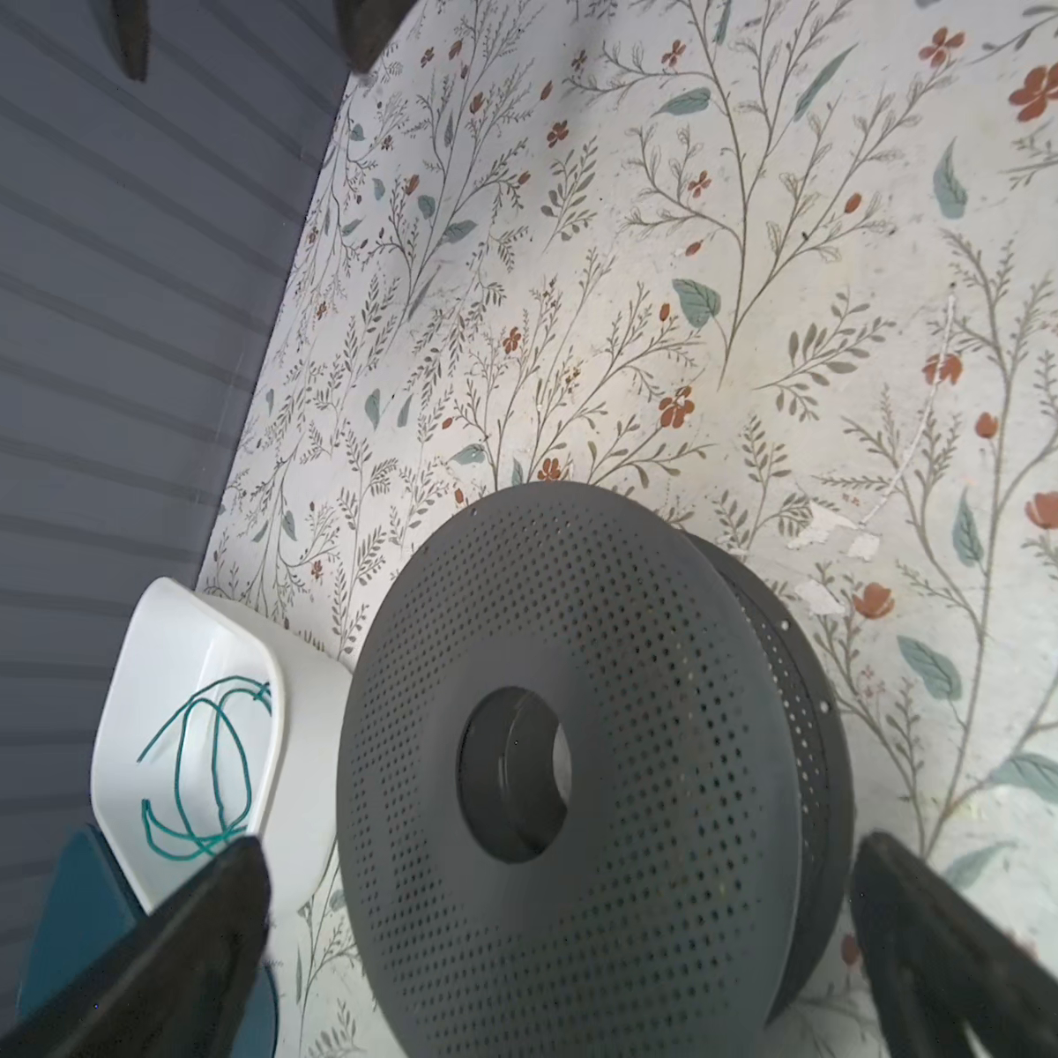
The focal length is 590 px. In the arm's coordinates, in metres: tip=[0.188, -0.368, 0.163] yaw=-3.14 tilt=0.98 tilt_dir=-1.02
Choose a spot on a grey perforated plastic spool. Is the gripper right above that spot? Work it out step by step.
Grey perforated plastic spool: pixel (614, 945)
Spot straight below the gripper: (749, 819)
Gap right in the image ~ -0.045 m
Gap up in the image ~ -0.034 m
Image right, in the arm's axes = (cos(yaw), sin(yaw)) = (cos(-3.14), sin(-3.14)) = (-1.000, -0.002)
Image up, in the arm's axes = (-sin(yaw), cos(yaw)) = (0.002, -1.000)
Move = gap right * image right + gap up * image up = -0.045 * (-1.000, -0.002) + (-0.034) * (0.002, -1.000) = (0.045, 0.034) m
New position = tip + move = (0.188, -0.368) + (0.045, 0.034) = (0.233, -0.334) m
Distance to move = sqrt(0.045**2 + 0.034**2) = 0.056 m
Lined up (within 0.02 m)? 0.056 >= 0.02, so no
